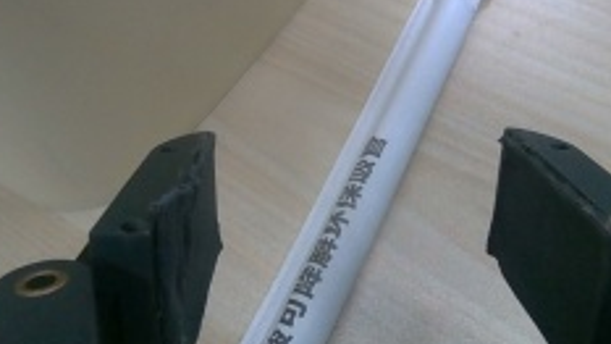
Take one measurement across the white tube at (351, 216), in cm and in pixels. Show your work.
Physical size ≈ 1.8 cm
Endpoints: (318, 200), (377, 230)
Size in the image = √((377 - 318)² + (230 - 200)²) = 66 px
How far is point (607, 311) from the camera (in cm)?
7.1
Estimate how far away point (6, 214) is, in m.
0.155
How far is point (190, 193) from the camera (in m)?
0.084
